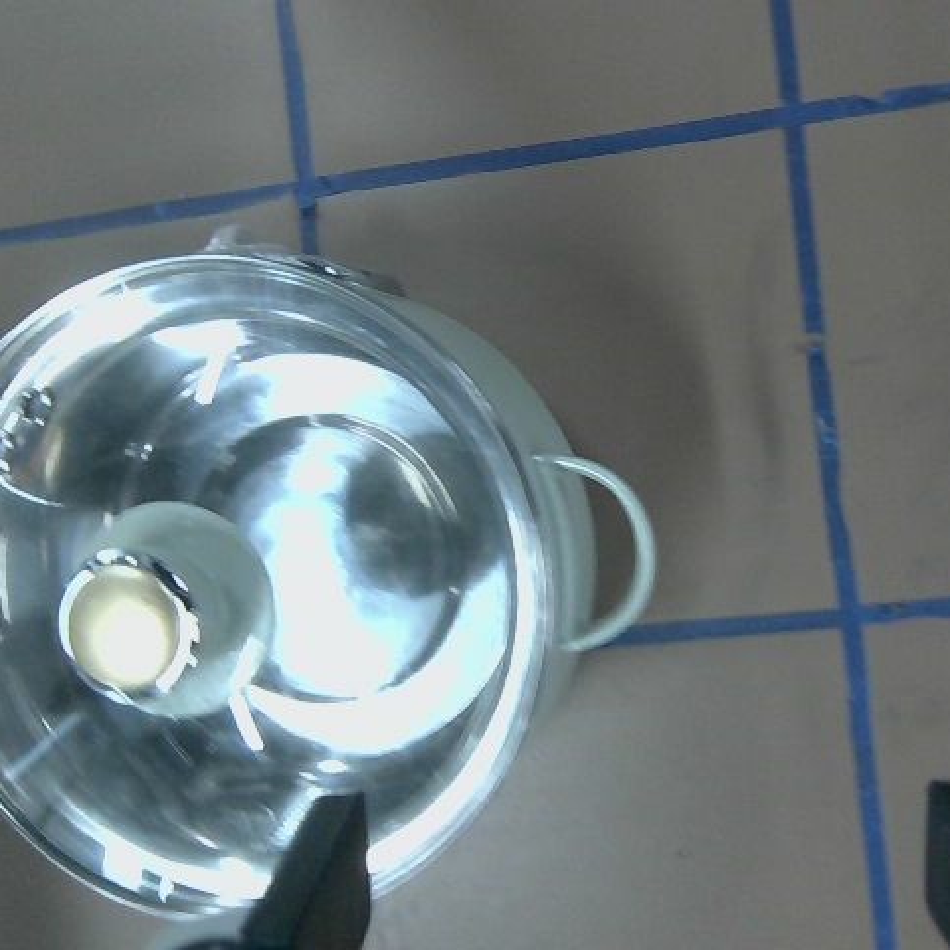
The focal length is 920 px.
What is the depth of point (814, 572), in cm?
43.5
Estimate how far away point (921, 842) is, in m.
0.43
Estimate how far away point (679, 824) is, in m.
0.45
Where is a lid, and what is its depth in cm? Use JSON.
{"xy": [240, 574], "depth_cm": 29.8}
